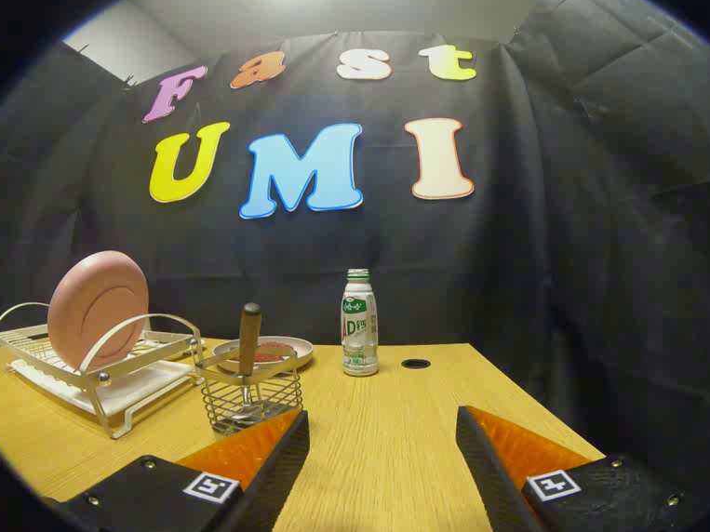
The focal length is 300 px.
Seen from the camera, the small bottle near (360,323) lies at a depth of 47.6 centimetres.
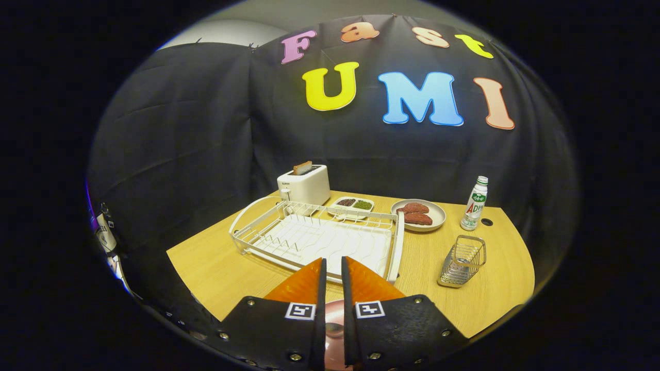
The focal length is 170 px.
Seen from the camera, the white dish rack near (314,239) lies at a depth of 46.5 centimetres.
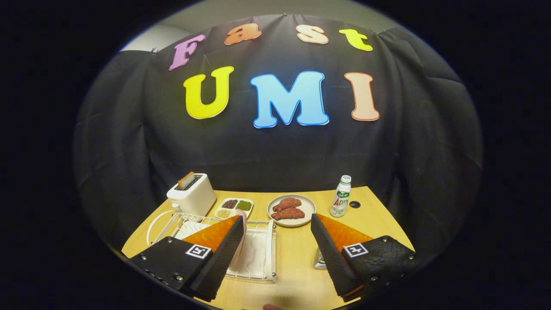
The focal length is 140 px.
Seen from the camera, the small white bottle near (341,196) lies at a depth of 45.1 centimetres.
